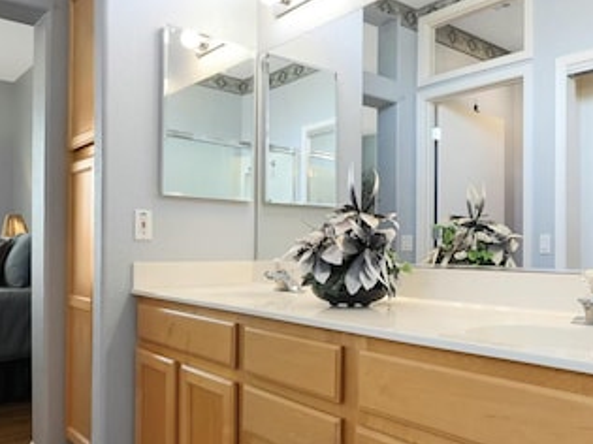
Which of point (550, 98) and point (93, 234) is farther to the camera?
point (93, 234)

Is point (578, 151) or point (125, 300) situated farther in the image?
point (125, 300)

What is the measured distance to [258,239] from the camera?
2.62 meters

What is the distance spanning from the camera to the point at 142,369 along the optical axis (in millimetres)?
2218

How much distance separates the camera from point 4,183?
21.1ft

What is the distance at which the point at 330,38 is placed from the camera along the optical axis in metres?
2.32

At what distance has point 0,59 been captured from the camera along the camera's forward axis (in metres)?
5.78

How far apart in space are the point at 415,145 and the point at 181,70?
1064mm

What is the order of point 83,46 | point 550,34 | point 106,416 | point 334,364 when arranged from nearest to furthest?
1. point 334,364
2. point 550,34
3. point 106,416
4. point 83,46

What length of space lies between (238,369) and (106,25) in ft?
4.62

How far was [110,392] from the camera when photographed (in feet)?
7.29

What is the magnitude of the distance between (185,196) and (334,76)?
2.58 feet

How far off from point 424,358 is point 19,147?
6241 mm

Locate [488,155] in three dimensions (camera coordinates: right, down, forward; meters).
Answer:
(0.59, -0.20, 1.71)

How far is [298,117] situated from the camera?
8.20ft

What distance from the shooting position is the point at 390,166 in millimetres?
2030

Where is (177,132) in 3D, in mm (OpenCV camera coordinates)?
(-479, -364, 2399)

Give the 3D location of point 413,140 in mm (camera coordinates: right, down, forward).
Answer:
(412, -283, 1955)

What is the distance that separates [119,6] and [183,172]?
664 mm

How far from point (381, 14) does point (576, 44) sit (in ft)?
2.57

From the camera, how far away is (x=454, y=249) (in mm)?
1793

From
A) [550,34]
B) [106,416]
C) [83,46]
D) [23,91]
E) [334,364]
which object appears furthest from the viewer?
[23,91]

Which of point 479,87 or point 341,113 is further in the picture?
point 341,113
